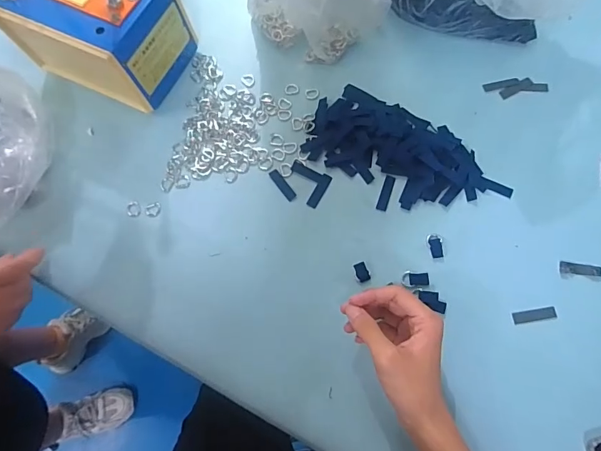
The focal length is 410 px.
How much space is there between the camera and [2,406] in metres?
0.786

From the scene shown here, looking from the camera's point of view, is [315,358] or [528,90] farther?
[528,90]

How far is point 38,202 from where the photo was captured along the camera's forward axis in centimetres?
53.5

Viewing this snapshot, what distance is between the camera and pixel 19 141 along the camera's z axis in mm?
492

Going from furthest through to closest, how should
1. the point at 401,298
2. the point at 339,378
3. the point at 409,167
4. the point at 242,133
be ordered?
the point at 242,133 > the point at 409,167 > the point at 339,378 > the point at 401,298

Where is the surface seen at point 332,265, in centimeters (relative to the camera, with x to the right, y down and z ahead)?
(4.0, 4.6, 47.5)

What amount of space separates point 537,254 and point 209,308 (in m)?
0.388

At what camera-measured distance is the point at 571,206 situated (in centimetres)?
46.5

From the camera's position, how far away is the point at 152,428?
3.874 ft

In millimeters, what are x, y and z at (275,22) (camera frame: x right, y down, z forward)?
(-31, -280, 566)

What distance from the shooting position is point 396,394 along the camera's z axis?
354mm

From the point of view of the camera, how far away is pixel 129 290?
0.493 meters

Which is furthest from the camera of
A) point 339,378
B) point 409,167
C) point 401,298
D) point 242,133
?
point 242,133

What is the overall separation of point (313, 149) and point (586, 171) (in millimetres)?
345

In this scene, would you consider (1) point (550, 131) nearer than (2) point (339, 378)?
No

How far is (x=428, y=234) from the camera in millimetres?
476

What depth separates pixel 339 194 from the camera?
19.82 inches

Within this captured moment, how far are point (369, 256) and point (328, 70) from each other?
0.265m

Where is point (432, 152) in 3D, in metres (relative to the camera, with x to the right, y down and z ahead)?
(0.165, -0.090, 0.488)

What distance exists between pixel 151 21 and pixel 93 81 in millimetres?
134

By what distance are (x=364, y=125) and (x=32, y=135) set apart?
15.38 inches

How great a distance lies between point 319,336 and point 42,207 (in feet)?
1.224

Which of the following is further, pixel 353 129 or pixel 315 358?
pixel 353 129
